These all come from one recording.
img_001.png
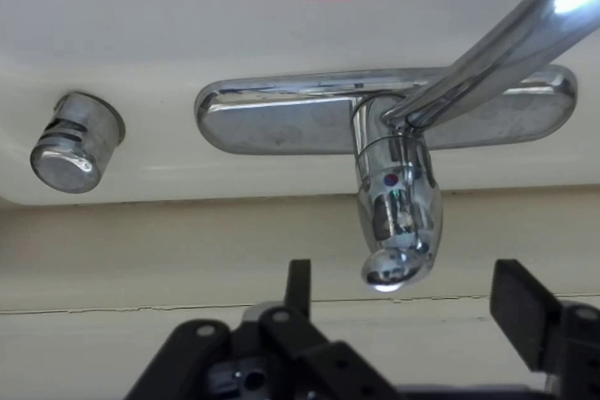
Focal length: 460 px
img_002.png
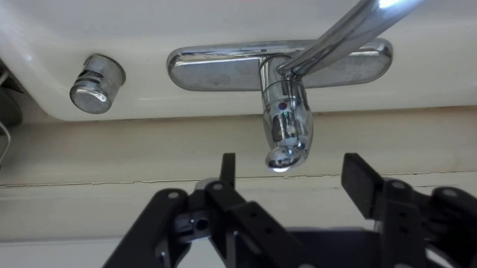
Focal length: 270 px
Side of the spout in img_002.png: right.
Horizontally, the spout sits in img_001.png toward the right.
